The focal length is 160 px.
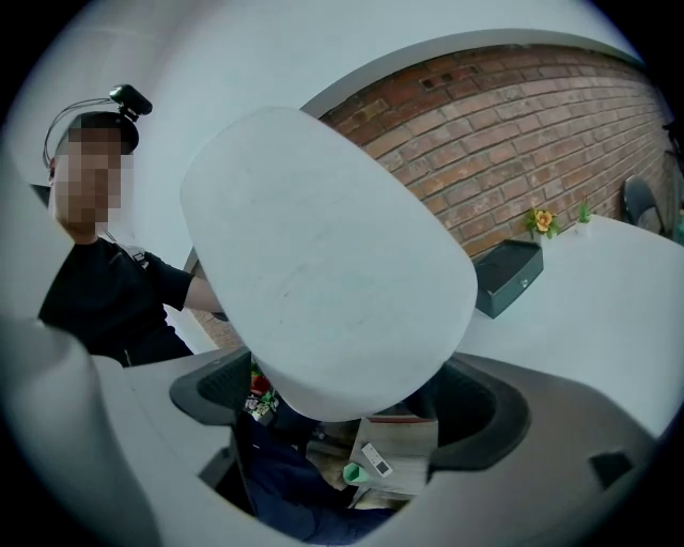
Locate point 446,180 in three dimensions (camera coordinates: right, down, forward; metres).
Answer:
(0.316, -0.277, 0.395)

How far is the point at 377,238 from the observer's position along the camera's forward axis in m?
0.056

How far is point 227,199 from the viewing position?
0.206 feet

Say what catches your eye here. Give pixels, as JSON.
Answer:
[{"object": "remote", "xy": [377, 458]}, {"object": "green cup", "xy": [352, 470]}]

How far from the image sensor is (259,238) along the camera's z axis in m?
0.061

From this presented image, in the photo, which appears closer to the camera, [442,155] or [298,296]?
[298,296]

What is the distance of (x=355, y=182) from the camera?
5.7cm

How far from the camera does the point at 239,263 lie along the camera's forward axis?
6.3 cm

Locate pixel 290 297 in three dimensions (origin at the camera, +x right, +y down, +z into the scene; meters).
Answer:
(-0.019, 0.009, 0.060)

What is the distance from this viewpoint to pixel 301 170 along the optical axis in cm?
5.9

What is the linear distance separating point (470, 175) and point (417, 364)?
57.6 cm

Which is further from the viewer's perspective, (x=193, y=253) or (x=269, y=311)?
(x=193, y=253)

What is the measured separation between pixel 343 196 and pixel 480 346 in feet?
1.361

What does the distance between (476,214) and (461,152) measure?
194 millimetres

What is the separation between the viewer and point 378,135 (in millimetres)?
400

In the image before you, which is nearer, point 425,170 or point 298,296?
point 298,296

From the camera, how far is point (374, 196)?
2.23 inches

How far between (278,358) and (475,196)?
1.988 ft
